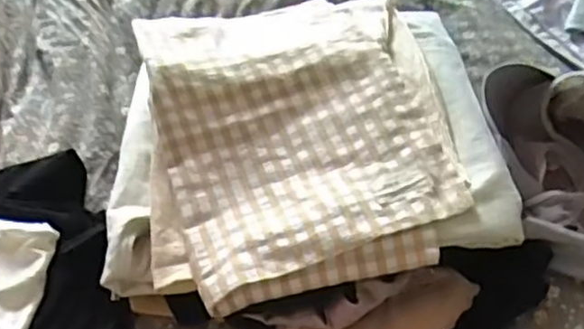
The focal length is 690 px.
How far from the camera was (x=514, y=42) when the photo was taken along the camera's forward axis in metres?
0.77

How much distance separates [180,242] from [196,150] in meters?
0.09

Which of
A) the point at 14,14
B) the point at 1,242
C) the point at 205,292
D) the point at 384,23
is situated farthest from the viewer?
the point at 14,14

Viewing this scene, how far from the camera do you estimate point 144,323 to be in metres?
0.60

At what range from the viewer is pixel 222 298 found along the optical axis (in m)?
0.52

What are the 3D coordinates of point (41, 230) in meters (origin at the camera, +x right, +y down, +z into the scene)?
(-0.221, 0.058, 0.609)

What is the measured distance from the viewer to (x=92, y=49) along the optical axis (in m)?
0.78

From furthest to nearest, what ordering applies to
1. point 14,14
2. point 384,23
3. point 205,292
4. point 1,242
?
point 14,14
point 384,23
point 1,242
point 205,292

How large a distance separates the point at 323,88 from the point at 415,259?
0.19m

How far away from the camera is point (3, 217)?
2.056 feet

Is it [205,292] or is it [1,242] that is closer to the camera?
[205,292]

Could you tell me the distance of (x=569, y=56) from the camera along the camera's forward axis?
74.2 centimetres

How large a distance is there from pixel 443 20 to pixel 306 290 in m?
0.39

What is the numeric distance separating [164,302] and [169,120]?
0.529 ft

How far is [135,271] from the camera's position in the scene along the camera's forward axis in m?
0.58

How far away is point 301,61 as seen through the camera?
653 mm

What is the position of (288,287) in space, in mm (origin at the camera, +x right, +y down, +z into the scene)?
(-3, 97, 536)

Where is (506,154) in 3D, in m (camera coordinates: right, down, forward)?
(0.185, -0.008, 0.597)

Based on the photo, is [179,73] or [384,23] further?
[384,23]

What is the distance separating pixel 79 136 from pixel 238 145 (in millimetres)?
199

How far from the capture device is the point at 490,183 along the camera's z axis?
56.1cm

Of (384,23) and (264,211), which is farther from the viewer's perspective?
(384,23)

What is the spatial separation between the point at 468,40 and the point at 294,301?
37.2cm
